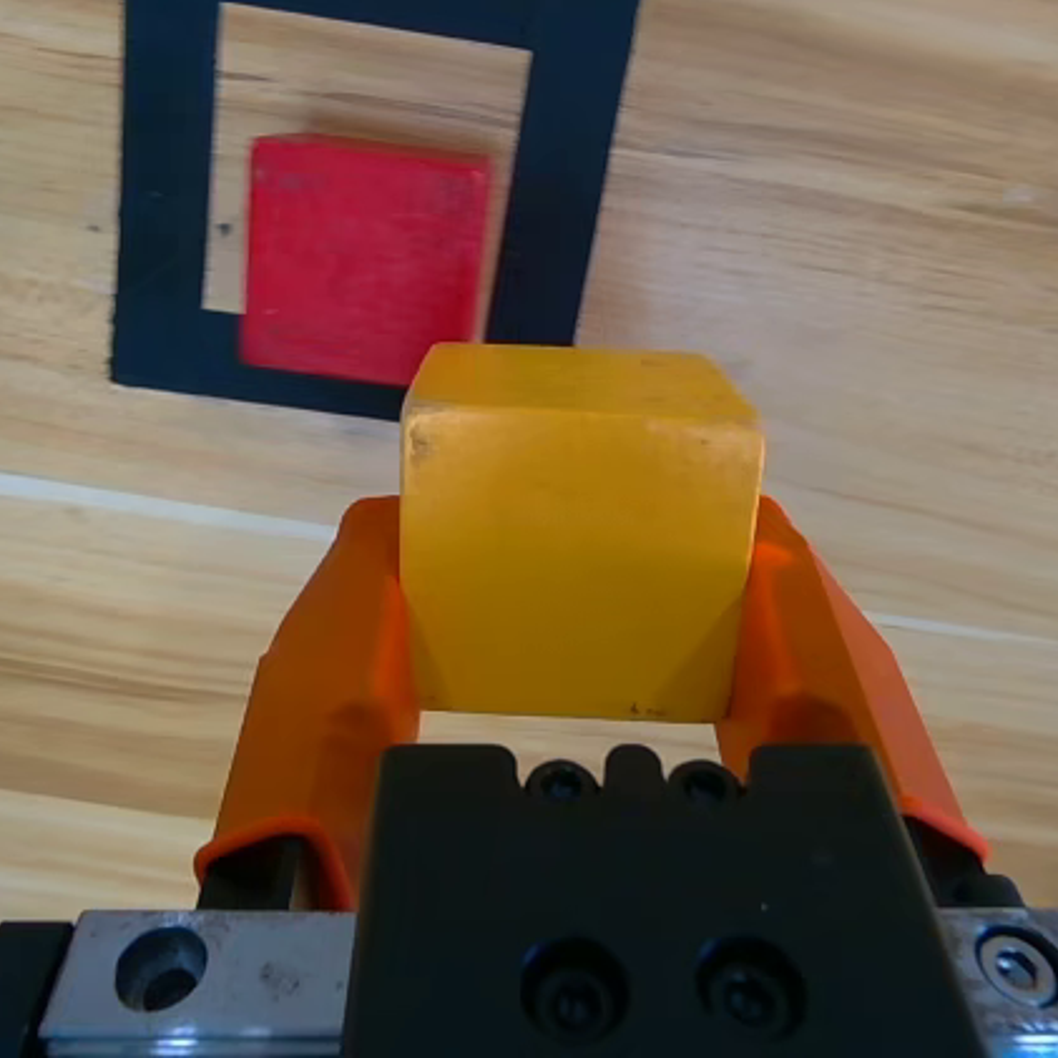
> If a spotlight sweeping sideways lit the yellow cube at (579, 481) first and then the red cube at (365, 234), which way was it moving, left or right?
left
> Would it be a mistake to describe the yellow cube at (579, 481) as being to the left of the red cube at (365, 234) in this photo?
yes
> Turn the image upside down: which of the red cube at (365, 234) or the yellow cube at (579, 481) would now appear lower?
the red cube
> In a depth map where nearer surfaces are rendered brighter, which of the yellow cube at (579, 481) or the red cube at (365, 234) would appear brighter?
the yellow cube
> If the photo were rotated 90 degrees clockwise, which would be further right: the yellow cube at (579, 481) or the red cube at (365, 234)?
the red cube
